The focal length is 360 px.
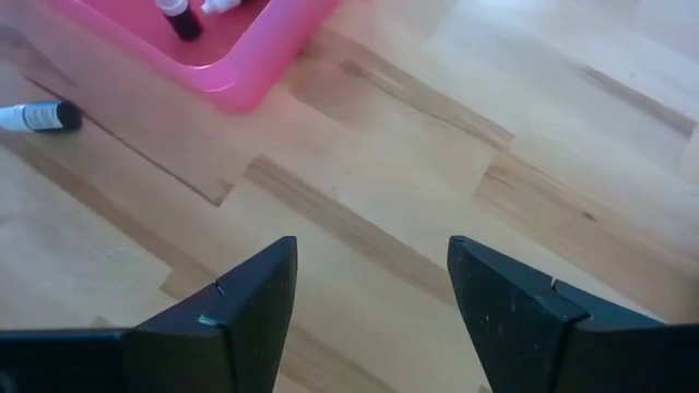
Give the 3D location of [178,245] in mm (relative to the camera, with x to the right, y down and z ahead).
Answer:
(-102, 29, 213)

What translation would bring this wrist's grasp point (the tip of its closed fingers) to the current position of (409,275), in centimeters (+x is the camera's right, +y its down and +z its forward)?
(2.5, 2.8, 10.1)

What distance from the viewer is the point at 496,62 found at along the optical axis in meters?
0.243

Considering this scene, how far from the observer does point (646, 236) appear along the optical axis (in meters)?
0.216

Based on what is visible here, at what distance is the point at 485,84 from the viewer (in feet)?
0.786

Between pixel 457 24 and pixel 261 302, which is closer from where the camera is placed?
pixel 261 302

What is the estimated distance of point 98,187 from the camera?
22.1cm

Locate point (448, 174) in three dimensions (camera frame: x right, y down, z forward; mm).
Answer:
(63, -15, 225)

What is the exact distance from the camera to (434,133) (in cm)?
23.1

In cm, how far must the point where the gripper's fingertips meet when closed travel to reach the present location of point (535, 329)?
4.9

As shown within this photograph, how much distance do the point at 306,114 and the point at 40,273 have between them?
185 mm

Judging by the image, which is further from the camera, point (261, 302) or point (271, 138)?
point (271, 138)

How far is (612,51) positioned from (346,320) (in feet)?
0.841

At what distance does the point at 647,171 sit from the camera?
225 mm

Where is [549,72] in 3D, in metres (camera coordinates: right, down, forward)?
(0.138, -0.085, 0.242)

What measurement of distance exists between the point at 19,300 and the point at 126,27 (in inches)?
7.40

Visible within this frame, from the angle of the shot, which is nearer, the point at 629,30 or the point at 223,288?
the point at 223,288

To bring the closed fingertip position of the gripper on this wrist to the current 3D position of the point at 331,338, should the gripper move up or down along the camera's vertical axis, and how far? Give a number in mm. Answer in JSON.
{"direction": "down", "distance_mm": 62}

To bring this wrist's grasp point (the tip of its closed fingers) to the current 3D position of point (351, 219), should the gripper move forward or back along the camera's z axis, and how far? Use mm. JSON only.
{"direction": "forward", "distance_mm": 108}

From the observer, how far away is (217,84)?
0.591ft

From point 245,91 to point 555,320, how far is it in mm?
190

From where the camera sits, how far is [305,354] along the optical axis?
0.654ft

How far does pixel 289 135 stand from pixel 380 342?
13.7 centimetres

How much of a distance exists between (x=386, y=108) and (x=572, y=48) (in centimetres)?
14.0

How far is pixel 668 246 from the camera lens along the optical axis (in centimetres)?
21.4
